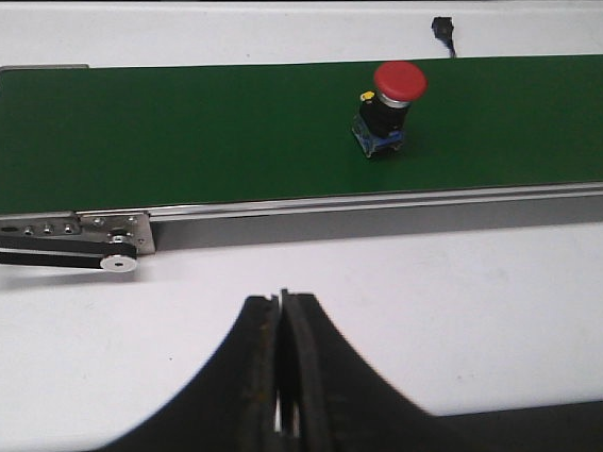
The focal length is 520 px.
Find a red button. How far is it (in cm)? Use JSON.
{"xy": [400, 81], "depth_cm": 37.8}
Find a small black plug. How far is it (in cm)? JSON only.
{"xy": [442, 28], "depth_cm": 60.0}
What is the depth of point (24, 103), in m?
0.435
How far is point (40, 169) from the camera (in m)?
0.402
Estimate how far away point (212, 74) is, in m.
0.465
